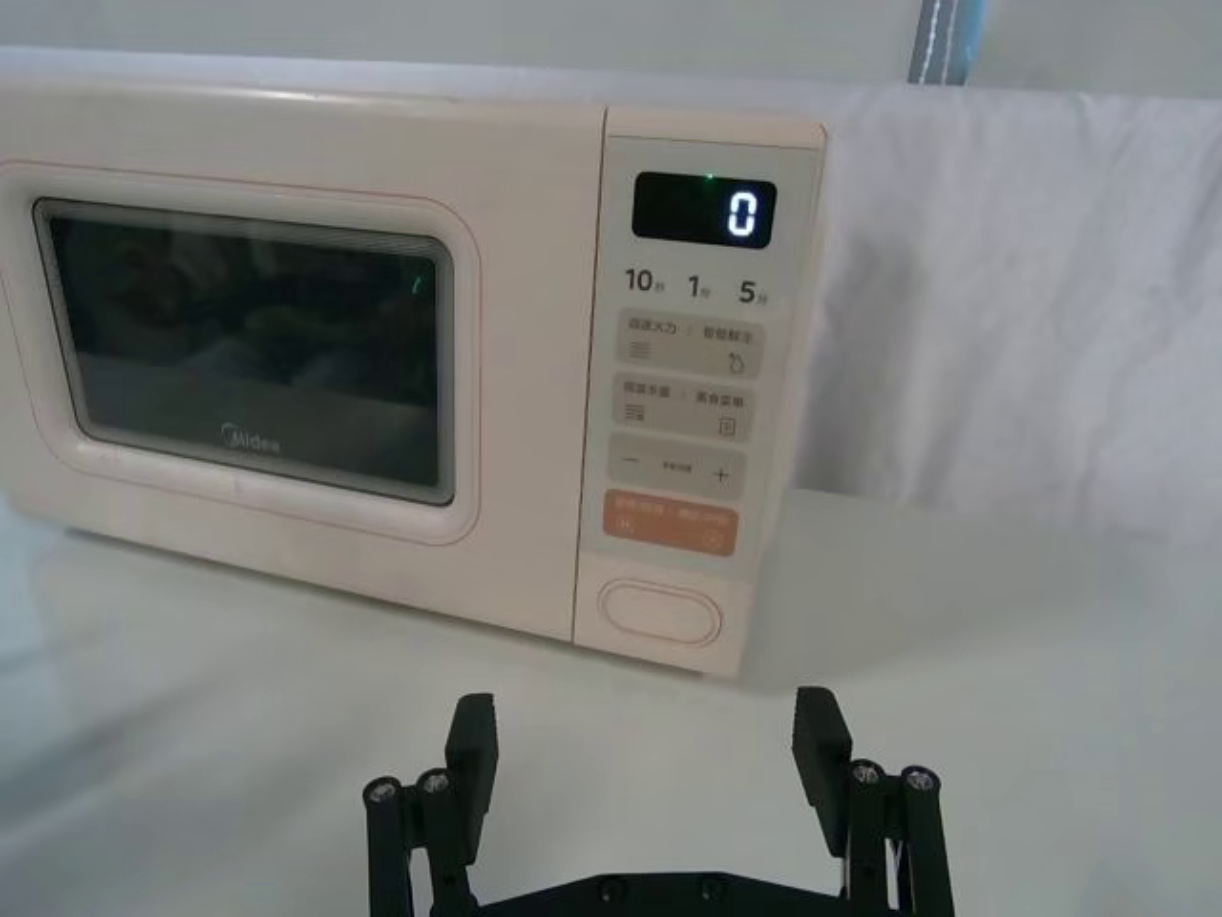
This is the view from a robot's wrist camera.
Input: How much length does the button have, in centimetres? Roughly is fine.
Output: Maybe 6 cm.
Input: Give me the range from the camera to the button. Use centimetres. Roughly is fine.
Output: About 34 cm.
